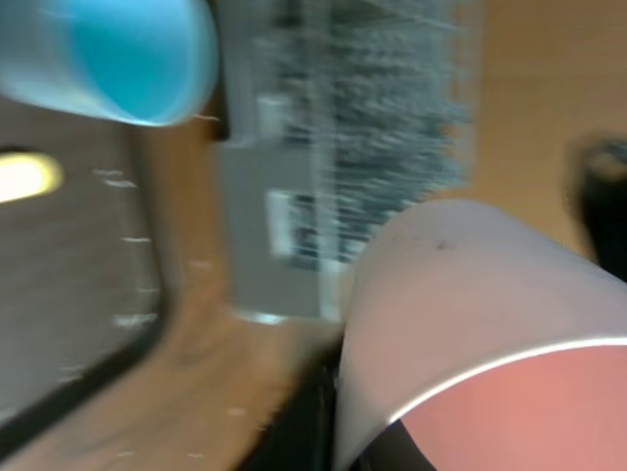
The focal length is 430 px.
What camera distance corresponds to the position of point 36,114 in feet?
0.771

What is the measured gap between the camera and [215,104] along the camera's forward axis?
34.8 cm

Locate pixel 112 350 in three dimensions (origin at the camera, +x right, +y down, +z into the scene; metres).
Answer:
(-0.135, 0.077, 0.294)

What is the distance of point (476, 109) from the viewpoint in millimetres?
821

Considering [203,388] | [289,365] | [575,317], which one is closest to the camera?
[575,317]

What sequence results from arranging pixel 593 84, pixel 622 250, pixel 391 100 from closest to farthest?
pixel 622 250 → pixel 391 100 → pixel 593 84

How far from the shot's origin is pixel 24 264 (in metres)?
0.239

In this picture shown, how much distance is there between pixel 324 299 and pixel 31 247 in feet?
0.656

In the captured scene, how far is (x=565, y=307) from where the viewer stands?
6.2 centimetres

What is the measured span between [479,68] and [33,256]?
0.794 metres

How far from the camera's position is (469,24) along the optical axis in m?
0.777

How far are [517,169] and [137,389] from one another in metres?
0.762

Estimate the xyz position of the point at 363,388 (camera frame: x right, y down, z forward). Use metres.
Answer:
(0.008, 0.025, 0.070)

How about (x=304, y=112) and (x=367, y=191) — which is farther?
(x=367, y=191)

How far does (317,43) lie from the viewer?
284 millimetres

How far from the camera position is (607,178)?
0.700 feet

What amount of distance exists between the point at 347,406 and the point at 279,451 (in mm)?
16

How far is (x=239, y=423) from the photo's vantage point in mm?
439

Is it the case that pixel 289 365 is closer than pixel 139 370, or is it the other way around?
pixel 139 370

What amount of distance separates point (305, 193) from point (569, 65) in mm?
653

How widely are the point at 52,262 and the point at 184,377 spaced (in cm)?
15.6

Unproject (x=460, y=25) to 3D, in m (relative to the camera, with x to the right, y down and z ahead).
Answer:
(0.263, -0.374, 0.752)

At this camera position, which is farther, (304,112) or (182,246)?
(182,246)
